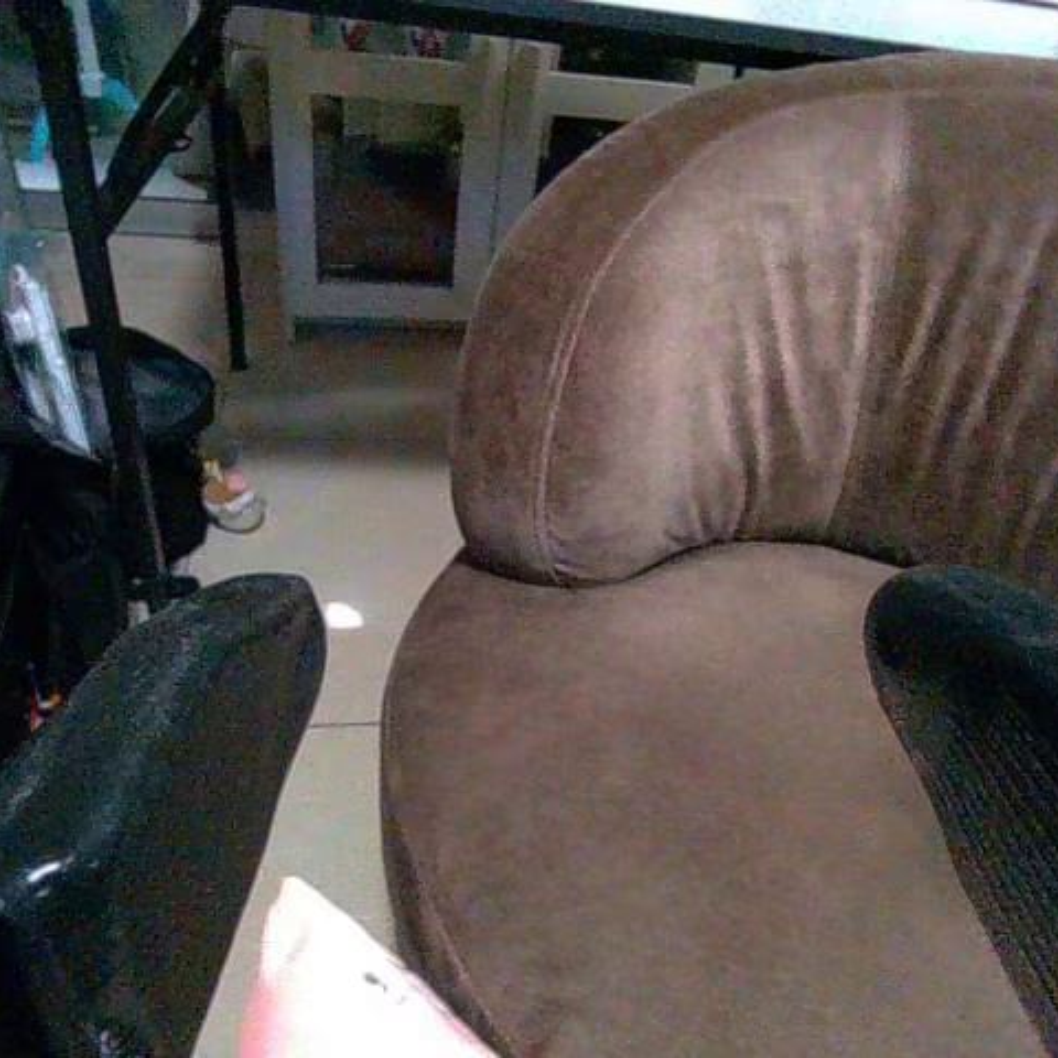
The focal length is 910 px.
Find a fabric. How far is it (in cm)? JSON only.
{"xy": [889, 309], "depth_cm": 67.1}
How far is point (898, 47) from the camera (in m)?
0.723
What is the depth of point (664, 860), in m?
0.490
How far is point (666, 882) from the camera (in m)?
0.481
